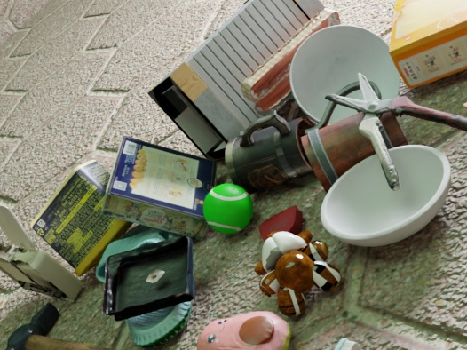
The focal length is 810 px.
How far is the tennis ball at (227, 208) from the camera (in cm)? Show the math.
Opposite edges: (227, 182), (227, 234)
True size ≈ 6.7 cm
Size in the image = 234 - 182 = 52 px
Distance = focal length · true size / size in the image = 810 · 6.7 / 52 = 104.4 cm
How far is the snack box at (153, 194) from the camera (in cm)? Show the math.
Opposite edges: (104, 197), (208, 226)
True size ≈ 15.1 cm
Size in the image = √((208 - 104)² + (226 - 197)²) = 108 px
Distance = focal length · true size / size in the image = 810 · 15.1 / 108 = 113.2 cm
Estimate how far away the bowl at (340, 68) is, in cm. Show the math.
Opposite edges: (290, 86), (390, 55)
True size ≈ 14.1 cm
Size in the image = √((390 - 290)² + (86 - 55)²) = 105 px
Distance = focal length · true size / size in the image = 810 · 14.1 / 105 = 108.8 cm
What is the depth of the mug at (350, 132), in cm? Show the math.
Opposite edges: (306, 157), (407, 98)
True size ≈ 14.3 cm
Size in the image = √((407 - 306)² + (157 - 98)²) = 117 px
Distance = focal length · true size / size in the image = 810 · 14.3 / 117 = 99.0 cm
